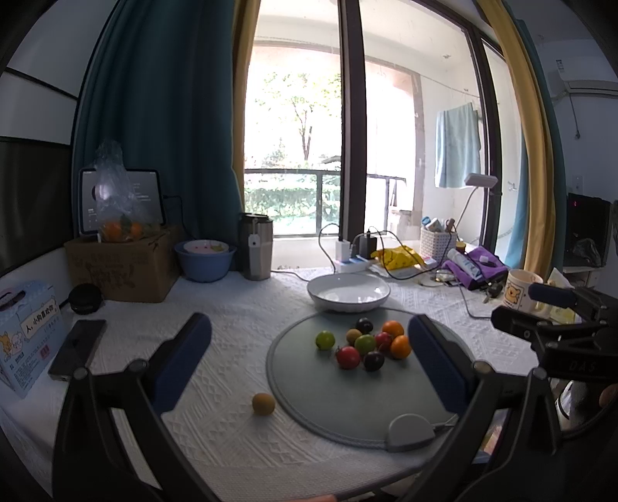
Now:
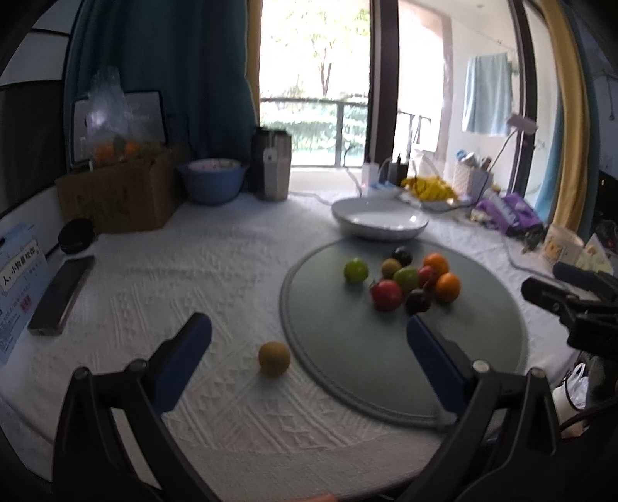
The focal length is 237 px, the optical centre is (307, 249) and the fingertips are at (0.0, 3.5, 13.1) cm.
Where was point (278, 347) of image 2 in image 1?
[266, 396]
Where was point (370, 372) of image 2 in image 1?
[334, 412]
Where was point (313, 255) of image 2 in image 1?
[292, 328]
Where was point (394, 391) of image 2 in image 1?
[353, 424]
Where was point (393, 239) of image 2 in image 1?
[359, 310]
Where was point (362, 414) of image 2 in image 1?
[329, 440]
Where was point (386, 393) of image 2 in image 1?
[347, 426]
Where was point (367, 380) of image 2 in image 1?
[333, 418]
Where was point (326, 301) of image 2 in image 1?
[302, 364]
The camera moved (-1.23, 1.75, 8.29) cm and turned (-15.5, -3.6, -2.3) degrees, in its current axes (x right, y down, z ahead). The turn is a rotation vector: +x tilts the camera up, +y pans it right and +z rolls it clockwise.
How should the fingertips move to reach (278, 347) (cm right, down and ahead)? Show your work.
In image 1: (266, 396)
Lens distortion: too large to triangulate
Estimated depth ≈ 17.0 cm
Right of the camera ≈ -2.2 cm
Down from the camera ≈ 7.5 cm
Offset = (right, down, depth) - fingertips = (-2.2, 7.5, 17.0) - (0.0, 3.5, 13.1) = (-2.2, 4.0, 3.9) cm
Would closing now pinch that exact spot? no
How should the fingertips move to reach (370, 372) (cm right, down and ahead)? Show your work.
In image 1: (334, 412)
Lens distortion: too large to triangulate
Estimated depth ≈ 17.0 cm
Right of the camera ≈ 5.1 cm
Down from the camera ≈ 10.0 cm
Offset = (right, down, depth) - fingertips = (5.1, 10.0, 17.0) - (0.0, 3.5, 13.1) = (5.1, 6.5, 3.9) cm
Would closing now pinch that exact spot? no
